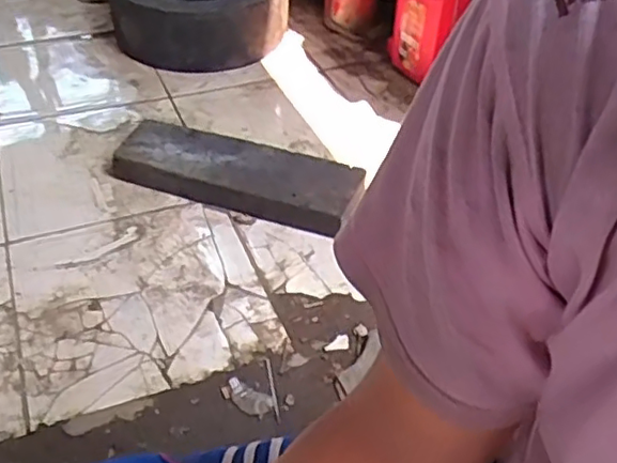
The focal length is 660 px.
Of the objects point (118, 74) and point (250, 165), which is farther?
point (118, 74)

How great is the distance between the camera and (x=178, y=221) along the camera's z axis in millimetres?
1238

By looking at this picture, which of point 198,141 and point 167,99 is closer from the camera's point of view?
point 198,141

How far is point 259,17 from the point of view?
5.244 feet

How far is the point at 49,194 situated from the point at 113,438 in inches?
21.33

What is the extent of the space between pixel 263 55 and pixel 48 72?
0.564m

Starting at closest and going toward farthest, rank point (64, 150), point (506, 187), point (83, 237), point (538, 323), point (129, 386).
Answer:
point (506, 187), point (538, 323), point (129, 386), point (83, 237), point (64, 150)

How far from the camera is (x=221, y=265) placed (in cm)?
117.4

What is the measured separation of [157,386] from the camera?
0.979 metres

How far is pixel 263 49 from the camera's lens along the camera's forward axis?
5.481 feet

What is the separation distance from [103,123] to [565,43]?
1344 millimetres

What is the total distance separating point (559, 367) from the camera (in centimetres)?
31.0

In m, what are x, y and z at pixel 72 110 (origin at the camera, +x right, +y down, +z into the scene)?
(-0.531, -0.271, 1.460)

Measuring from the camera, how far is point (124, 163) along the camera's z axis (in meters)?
1.260

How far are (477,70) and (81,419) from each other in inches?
32.52

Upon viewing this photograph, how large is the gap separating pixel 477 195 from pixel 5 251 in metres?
1.049

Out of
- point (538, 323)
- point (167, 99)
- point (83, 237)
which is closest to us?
point (538, 323)

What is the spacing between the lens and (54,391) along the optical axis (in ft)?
3.124

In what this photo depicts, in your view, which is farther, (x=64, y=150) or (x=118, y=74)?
(x=118, y=74)

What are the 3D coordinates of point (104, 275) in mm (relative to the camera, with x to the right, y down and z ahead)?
(-352, 76, 1130)

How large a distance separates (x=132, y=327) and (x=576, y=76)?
0.918m

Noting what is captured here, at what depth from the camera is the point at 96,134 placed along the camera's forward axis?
1.408 m

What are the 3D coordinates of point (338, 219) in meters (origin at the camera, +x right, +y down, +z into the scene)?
(0.056, -0.022, 1.257)
